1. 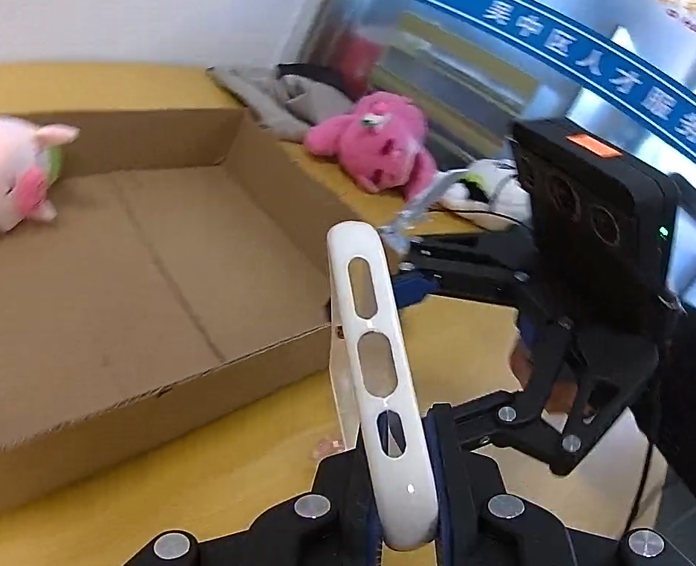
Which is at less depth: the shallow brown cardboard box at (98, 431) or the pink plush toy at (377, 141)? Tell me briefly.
The shallow brown cardboard box, I think.
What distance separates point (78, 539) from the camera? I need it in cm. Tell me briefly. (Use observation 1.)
I'd estimate 19.4 cm.
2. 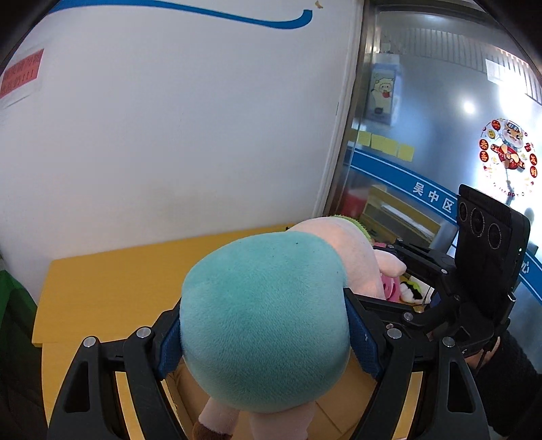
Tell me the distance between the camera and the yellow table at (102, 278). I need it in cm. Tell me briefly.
Approximately 51.6 cm.
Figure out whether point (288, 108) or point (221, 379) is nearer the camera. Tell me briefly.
Going with point (221, 379).
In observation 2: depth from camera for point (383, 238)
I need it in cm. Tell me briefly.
That's 94.3 cm.
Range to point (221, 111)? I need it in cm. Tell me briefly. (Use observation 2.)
56.8 cm.
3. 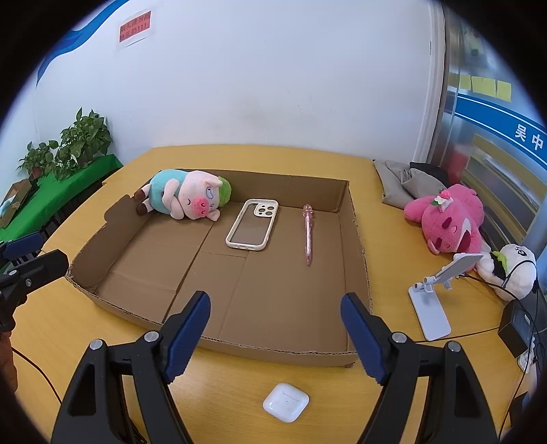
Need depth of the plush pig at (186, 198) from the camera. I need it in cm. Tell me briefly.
The depth is 37.1 cm.
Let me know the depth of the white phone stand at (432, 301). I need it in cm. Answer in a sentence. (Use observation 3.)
The camera is 27.4 cm from the white phone stand at (432, 301).
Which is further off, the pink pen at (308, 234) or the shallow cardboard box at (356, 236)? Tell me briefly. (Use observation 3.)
Looks like the pink pen.
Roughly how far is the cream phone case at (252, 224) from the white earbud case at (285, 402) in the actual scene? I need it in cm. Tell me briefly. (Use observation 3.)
I'd say 31.8 cm.
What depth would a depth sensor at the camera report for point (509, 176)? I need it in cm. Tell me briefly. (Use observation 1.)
The depth is 73.3 cm.
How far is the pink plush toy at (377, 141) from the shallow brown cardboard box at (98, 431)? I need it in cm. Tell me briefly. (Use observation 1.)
Close to 58.4 cm.
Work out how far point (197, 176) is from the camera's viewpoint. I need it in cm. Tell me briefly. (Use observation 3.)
Estimated at 38.4 cm.
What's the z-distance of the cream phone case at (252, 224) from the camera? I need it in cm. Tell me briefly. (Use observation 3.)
Approximately 41.1 cm.
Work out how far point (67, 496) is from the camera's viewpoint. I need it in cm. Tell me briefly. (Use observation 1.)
Depth: 21.1 cm.
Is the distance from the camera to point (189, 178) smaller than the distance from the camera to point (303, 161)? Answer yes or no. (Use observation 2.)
yes
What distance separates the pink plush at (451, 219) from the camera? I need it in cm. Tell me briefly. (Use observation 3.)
Depth: 31.9 cm.
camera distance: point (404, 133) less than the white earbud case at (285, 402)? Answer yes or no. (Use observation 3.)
no
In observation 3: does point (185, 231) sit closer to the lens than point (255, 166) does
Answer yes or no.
yes
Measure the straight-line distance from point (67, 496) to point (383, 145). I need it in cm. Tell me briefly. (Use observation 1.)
Best guess: 61.1 cm.
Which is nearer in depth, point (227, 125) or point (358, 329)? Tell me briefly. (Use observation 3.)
Point (358, 329), I think.
